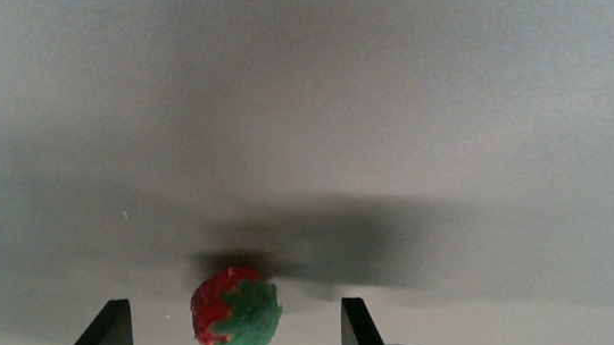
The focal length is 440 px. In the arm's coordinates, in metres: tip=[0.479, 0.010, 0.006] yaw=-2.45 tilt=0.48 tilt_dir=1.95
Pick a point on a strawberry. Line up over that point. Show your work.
Strawberry: pixel (235, 310)
Spot straight below the gripper: (236, 313)
Error right in the image ≈ 0.002 m
Error up in the image ≈ 0.014 m
Image right, in the arm's axes = (cos(yaw), sin(yaw)) = (cos(-2.45), sin(-2.45)) = (-0.770, -0.638)
Image up, in the arm's axes = (-sin(yaw), cos(yaw)) = (0.638, -0.770)
Move = error right * image right + error up * image up = 0.002 * (-0.770, -0.638) + 0.014 * (0.638, -0.770) = (0.007, -0.012) m
New position = tip + move = (0.479, 0.010) + (0.007, -0.012) = (0.486, -0.002) m
Length of the move = sqrt(0.007^2 + (-0.012)^2) = 0.014 m
Lined up before moving (within 0.02 m)? 0.014 < 0.02, so yes
